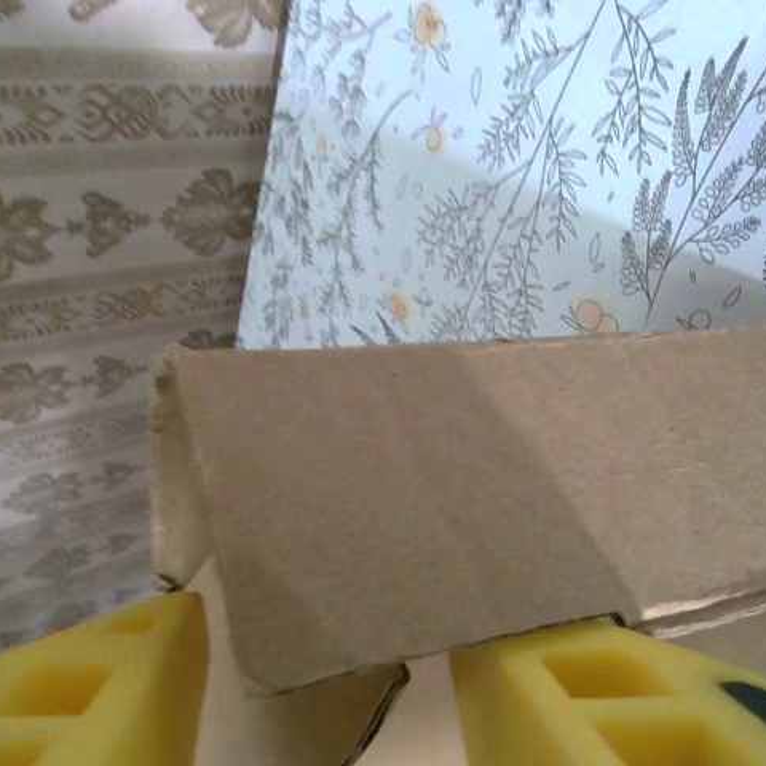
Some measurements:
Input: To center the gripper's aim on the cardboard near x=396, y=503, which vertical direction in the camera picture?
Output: Up
